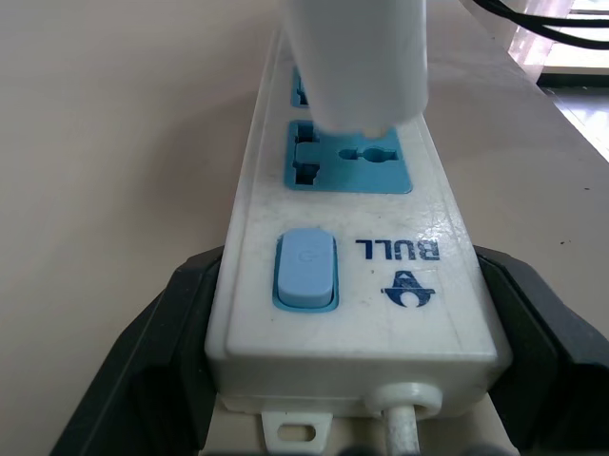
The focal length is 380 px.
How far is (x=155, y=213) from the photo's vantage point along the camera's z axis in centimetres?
12.7

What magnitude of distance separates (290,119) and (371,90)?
5.2 centimetres

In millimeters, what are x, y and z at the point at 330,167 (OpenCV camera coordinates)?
(7, -16, 100)

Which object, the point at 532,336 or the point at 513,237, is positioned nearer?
the point at 532,336

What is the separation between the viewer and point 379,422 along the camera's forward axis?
0.285 ft

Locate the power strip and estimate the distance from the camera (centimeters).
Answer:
(358,285), 7.6 centimeters

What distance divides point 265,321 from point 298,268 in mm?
12

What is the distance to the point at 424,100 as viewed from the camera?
7.8 centimetres

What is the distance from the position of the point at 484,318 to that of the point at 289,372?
0.125 feet

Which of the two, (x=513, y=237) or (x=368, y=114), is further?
(x=513, y=237)

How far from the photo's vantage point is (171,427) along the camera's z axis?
0.06 metres

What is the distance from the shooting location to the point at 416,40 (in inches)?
2.52

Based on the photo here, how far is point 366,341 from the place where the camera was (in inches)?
2.67

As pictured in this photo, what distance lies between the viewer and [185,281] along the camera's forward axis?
7.5 cm

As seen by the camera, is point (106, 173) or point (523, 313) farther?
point (106, 173)

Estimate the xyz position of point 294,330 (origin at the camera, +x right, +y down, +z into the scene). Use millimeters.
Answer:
(-2, 18, 68)

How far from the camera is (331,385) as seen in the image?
73 mm

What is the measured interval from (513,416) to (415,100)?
0.06 metres
